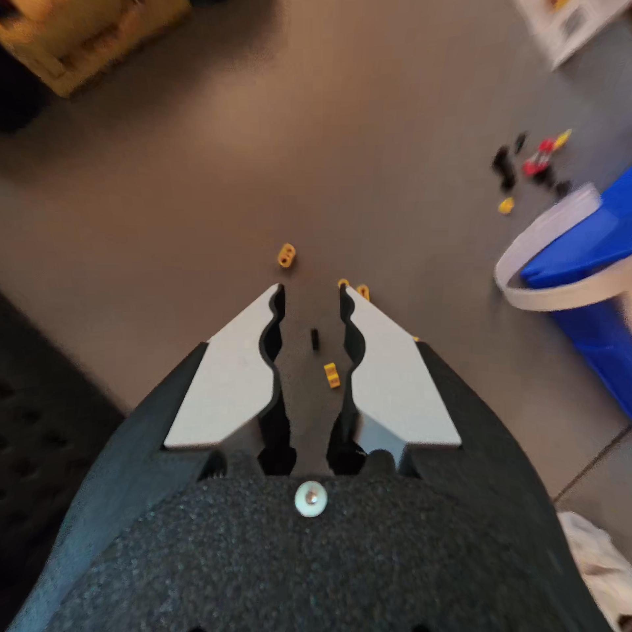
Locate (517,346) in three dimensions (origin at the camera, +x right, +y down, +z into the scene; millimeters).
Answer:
(168, 25, 221)

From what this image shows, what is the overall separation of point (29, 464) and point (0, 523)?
0.129ft

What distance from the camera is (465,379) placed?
0.712 ft

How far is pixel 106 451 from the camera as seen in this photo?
2.42 inches

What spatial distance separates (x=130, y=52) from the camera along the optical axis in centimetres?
17.5

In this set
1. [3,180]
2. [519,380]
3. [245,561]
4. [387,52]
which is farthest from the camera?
[519,380]

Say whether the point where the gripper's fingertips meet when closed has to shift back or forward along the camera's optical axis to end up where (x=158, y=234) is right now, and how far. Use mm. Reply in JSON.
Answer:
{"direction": "forward", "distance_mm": 31}

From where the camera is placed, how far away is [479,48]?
0.203 m

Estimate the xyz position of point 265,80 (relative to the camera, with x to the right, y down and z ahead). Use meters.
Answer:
(-0.036, -0.165, 0.186)

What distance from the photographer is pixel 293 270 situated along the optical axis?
0.644 ft

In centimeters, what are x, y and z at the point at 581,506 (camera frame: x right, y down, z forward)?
(23.6, 16.9, 23.5)

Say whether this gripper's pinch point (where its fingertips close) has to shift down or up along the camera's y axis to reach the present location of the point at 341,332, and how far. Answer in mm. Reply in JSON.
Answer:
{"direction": "down", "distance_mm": 28}

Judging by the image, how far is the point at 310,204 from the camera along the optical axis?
0.640 feet

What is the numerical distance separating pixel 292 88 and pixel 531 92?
0.189 meters

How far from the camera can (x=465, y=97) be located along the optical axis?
20.4cm

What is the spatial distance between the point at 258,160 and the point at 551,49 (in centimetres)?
24.5

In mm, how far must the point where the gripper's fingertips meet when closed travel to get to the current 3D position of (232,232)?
83

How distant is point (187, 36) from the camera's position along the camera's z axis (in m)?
0.179

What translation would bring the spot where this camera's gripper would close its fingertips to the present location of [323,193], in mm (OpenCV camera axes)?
(6, -75, 43)

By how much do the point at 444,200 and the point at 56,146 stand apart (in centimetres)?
27.3

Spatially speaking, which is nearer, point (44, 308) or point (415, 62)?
point (44, 308)

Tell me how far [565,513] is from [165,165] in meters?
0.426

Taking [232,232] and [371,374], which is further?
[232,232]

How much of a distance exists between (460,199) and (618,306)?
125mm

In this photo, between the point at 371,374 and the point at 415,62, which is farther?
the point at 415,62

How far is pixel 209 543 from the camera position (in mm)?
44

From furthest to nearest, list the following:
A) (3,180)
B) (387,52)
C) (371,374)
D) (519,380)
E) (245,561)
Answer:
(519,380) → (387,52) → (3,180) → (371,374) → (245,561)
